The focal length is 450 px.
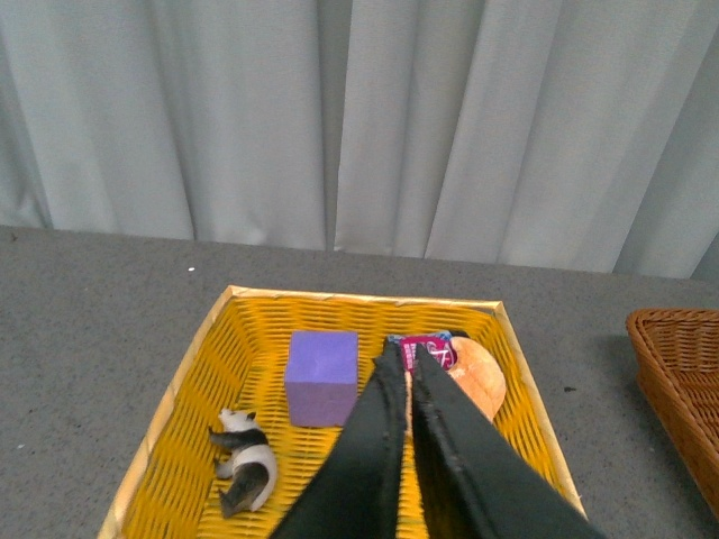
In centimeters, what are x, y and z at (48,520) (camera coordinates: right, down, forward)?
(-22.3, 17.5, 31.9)

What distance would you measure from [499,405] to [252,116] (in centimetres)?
40.2

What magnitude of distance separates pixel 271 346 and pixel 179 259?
215 mm

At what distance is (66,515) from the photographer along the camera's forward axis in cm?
32.2

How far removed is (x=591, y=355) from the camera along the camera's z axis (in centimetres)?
48.5

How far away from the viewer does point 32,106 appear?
1.714ft

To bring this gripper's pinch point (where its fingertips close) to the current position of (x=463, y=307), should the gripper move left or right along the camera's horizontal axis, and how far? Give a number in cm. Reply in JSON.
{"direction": "right", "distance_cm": 9.4}

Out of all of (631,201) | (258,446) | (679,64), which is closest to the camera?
(258,446)

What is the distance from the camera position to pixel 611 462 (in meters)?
0.38

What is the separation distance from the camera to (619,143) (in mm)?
503

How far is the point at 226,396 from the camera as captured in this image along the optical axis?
39.1 cm

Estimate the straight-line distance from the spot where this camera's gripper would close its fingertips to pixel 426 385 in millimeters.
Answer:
19

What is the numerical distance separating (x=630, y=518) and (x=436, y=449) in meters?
0.37

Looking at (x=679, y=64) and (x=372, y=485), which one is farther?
(x=679, y=64)

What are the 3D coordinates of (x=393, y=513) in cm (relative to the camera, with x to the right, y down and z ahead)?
(0.5, 3.2, 6.0)

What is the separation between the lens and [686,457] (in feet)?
1.22

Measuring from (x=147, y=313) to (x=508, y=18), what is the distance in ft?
1.58

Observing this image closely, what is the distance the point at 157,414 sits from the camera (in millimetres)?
315

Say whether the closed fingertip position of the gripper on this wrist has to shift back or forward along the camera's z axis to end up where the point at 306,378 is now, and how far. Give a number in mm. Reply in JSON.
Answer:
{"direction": "forward", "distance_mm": 248}

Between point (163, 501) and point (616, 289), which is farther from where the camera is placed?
point (616, 289)

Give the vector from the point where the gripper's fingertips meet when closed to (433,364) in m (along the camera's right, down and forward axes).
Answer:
(0.004, -0.001, -0.012)

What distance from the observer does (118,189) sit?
0.58m

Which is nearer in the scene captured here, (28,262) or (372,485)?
(372,485)

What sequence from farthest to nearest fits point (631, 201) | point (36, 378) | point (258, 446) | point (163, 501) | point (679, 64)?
point (631, 201)
point (679, 64)
point (36, 378)
point (258, 446)
point (163, 501)

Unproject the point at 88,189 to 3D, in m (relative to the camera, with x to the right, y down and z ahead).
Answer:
(-0.357, -0.115, 0.586)

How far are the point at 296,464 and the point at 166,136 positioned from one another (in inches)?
16.03

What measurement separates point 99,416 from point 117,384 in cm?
3.6
